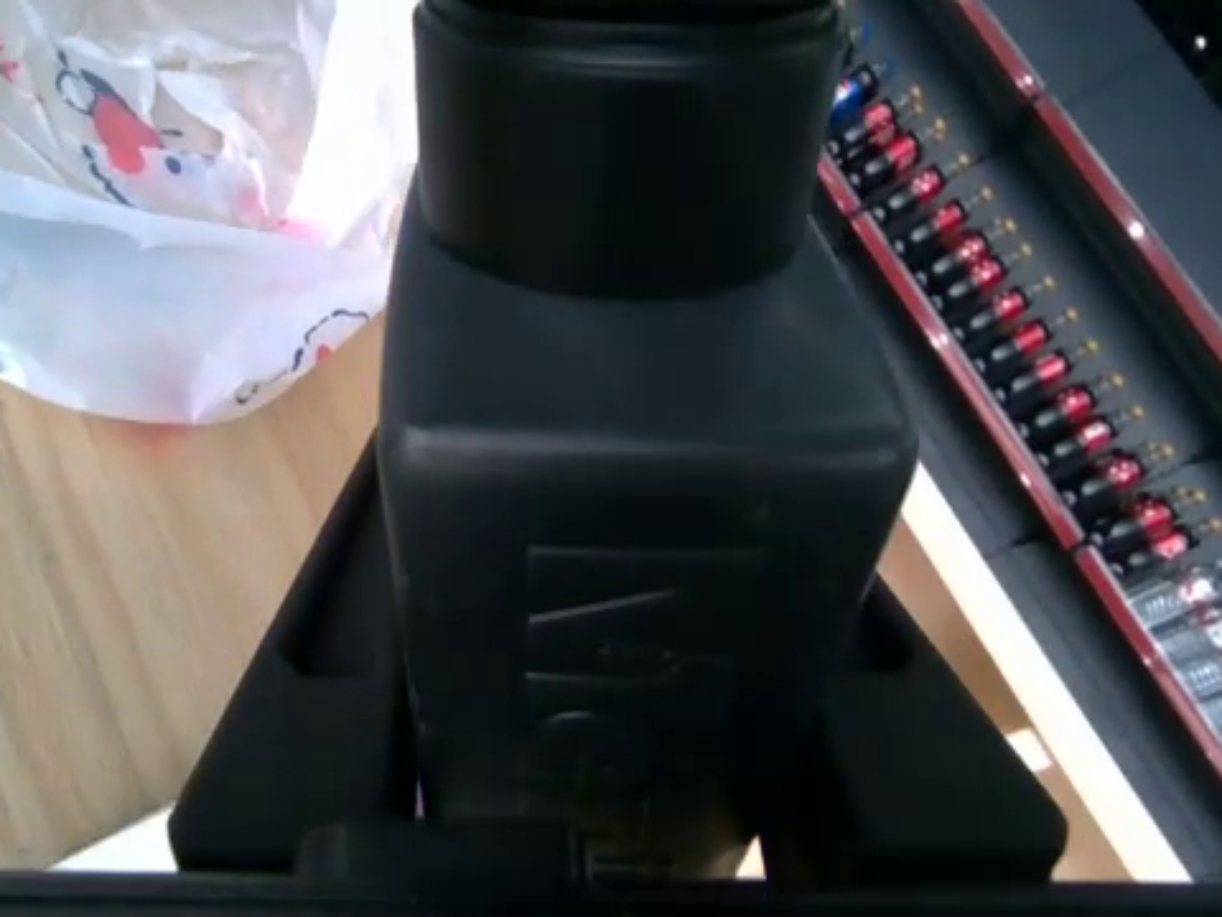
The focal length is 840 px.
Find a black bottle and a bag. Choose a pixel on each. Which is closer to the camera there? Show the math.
Black bottle: pixel (650, 447), depth ≈ 5.4 cm
Bag: pixel (67, 161), depth ≈ 27.4 cm
Depths: 5.4 < 27.4
Closer to the camera: black bottle
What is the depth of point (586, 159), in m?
0.055
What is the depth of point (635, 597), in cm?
6.0
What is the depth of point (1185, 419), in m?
1.706
